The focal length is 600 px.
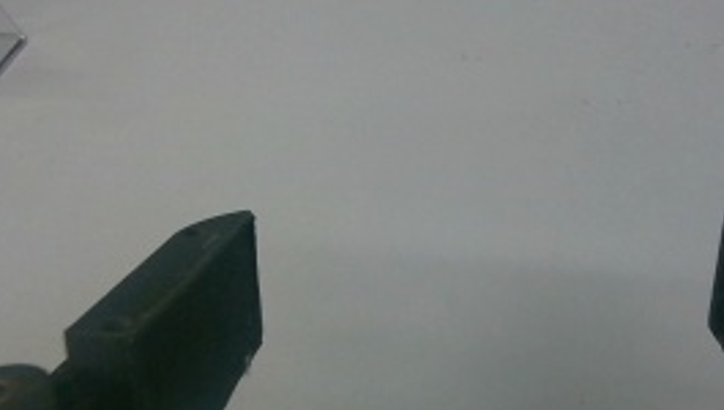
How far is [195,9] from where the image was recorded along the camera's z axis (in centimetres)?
28.8

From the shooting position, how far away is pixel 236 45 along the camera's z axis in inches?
10.48

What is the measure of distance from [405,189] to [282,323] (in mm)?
59

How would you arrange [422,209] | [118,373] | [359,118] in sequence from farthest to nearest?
1. [359,118]
2. [422,209]
3. [118,373]

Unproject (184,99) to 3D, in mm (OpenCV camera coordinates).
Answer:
(-71, -43, 251)

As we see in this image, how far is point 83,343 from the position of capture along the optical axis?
2.64 inches

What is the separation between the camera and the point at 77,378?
0.07m

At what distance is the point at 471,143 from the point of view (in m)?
0.21

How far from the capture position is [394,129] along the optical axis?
21.8cm

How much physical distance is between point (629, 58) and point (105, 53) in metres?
0.23

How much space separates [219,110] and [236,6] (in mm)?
68

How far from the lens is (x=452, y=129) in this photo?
0.21 metres

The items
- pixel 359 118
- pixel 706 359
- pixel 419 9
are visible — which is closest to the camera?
pixel 706 359

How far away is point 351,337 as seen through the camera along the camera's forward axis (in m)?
0.17

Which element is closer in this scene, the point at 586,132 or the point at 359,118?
the point at 586,132

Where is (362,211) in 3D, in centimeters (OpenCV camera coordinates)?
(0.1, 0.2, 19.8)

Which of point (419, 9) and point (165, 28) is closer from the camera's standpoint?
point (419, 9)

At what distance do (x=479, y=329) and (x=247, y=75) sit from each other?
148mm

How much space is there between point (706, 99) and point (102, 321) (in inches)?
7.96

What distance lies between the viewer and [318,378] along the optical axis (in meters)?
0.17

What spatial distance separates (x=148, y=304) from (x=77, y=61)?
0.24 m

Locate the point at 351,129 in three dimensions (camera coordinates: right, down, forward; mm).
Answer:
(-3, -28, 222)

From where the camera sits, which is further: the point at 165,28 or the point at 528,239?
the point at 165,28
